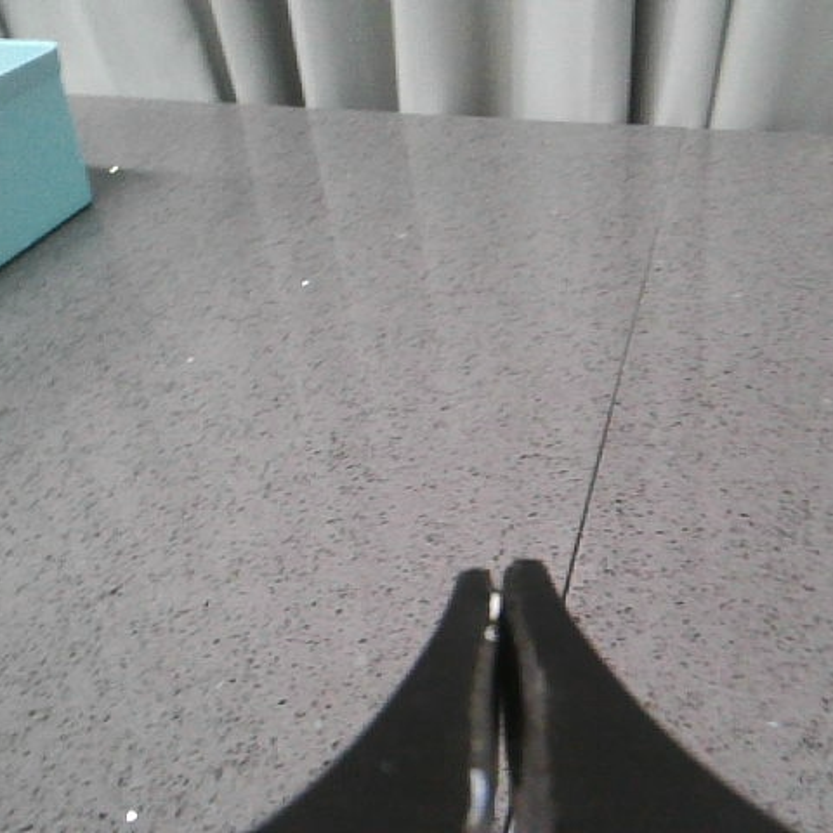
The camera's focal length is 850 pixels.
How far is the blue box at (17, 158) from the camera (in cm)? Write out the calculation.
Physical size ≈ 14.1 cm
Opposite edges: (17, 40), (17, 252)
Apparent size = 252 - 40 = 212 px
Distance from the camera = focal length * physical size / apparent size = 850 * 14.1 / 212 = 56.5 cm
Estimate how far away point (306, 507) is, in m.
0.351
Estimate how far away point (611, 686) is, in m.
0.082
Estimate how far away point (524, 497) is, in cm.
35.1
